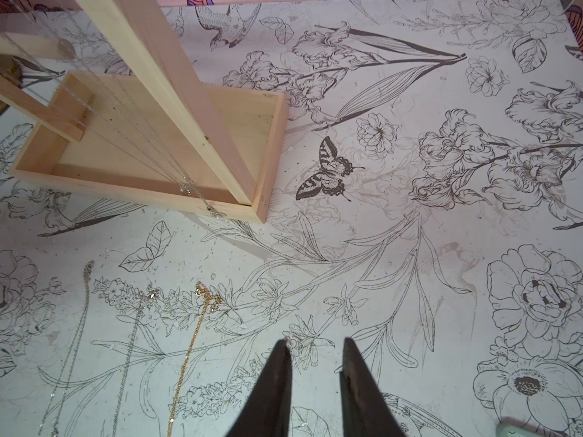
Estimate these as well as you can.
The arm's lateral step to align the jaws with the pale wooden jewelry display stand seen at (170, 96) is 8.1 cm to the left.
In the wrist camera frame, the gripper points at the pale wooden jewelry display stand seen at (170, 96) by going up.
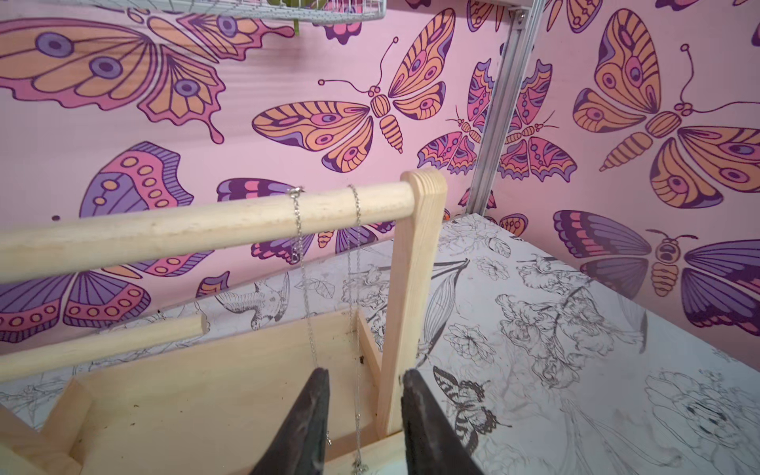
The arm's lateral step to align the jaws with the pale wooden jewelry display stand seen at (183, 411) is 18.7 cm to the left.
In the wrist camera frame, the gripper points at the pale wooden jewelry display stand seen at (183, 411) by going down.
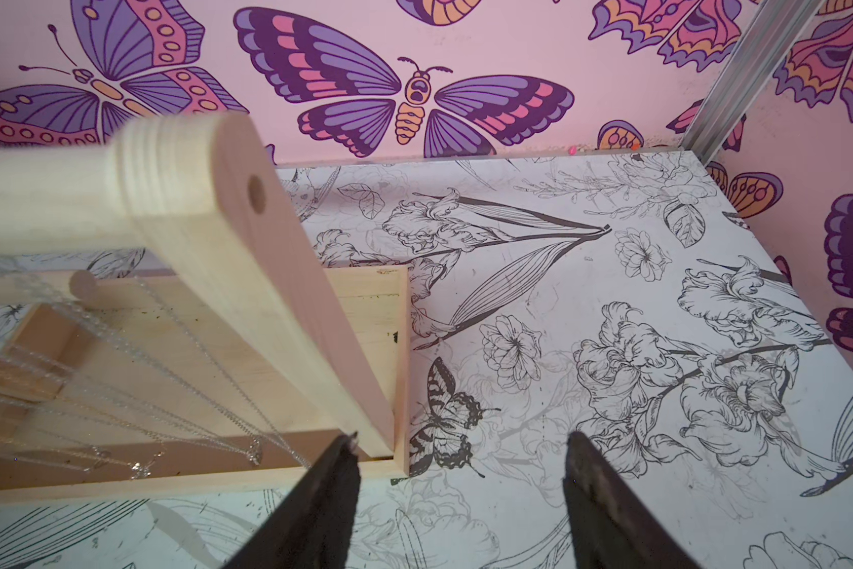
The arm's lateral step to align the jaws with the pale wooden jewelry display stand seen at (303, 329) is 4.0 cm to the left.
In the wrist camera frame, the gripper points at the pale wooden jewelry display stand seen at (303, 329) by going up.
